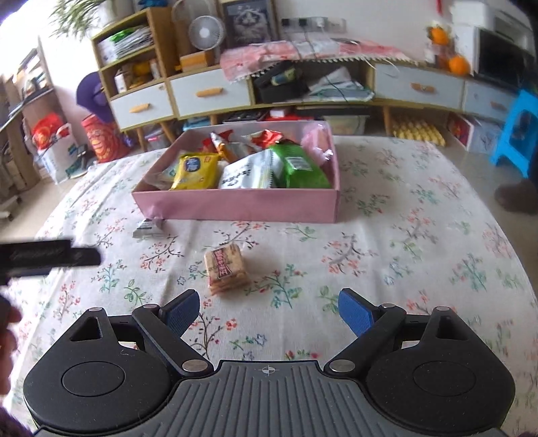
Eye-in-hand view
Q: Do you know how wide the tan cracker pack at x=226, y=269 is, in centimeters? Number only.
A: 3.4
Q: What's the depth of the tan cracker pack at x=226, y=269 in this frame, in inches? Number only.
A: 8.5
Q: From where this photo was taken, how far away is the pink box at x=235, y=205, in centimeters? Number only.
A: 27.0
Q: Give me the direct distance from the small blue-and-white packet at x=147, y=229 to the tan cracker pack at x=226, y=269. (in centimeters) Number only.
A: 13.0
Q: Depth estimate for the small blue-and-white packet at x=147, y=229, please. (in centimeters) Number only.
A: 27.7
